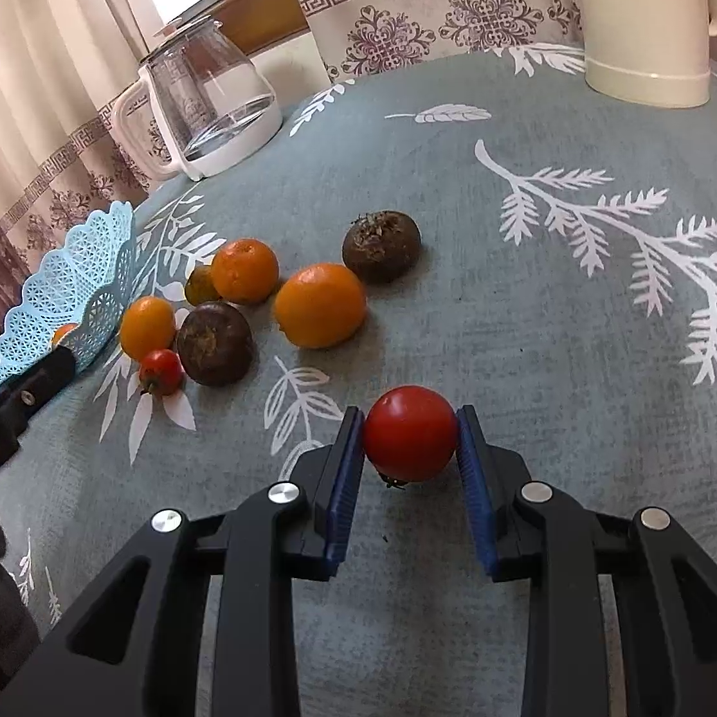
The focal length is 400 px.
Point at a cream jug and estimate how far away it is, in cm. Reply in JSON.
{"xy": [654, 53], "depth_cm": 21.9}
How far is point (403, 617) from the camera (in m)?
0.098
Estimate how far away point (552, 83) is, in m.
0.313
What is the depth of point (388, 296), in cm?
19.0
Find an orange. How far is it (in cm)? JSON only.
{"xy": [322, 306], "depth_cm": 16.4}
